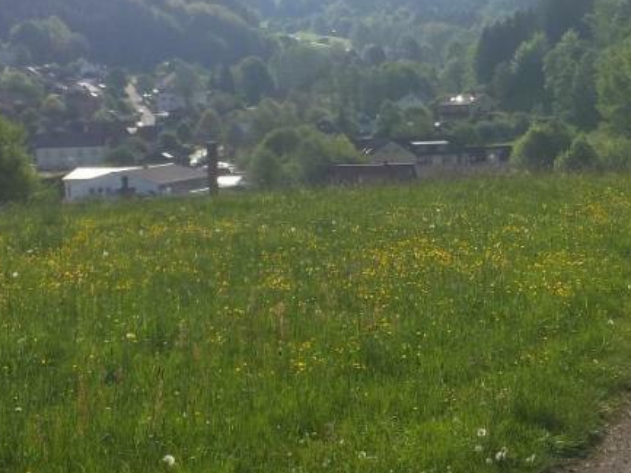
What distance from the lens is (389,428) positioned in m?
9.84

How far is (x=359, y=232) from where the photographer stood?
2386 cm

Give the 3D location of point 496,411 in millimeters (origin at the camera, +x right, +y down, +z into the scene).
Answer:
(1673, 1614, 10254)

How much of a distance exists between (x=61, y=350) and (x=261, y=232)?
38.5 ft

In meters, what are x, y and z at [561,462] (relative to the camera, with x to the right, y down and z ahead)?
(2.11, 1.94, 9.47)

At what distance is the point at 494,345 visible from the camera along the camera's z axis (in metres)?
12.7

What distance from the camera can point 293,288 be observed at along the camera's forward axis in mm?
16555

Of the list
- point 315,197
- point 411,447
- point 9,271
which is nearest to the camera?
point 411,447

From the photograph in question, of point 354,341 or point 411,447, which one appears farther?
point 354,341

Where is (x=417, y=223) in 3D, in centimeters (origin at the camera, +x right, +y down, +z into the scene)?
(228, -29, 2478)

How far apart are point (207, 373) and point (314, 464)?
289 centimetres

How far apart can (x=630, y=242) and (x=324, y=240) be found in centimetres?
611

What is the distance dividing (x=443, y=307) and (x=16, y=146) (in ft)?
190

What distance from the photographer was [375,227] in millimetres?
24501

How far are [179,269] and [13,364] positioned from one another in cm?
680

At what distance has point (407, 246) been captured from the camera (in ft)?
67.8

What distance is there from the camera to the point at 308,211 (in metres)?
29.3

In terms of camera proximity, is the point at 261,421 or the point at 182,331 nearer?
the point at 261,421

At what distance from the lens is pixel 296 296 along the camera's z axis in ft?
52.4

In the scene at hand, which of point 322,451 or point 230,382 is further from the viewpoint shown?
point 230,382

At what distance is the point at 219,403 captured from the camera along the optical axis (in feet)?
34.6

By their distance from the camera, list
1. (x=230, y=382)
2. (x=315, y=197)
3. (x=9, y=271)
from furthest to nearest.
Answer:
(x=315, y=197), (x=9, y=271), (x=230, y=382)

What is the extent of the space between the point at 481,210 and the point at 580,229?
4.89 m
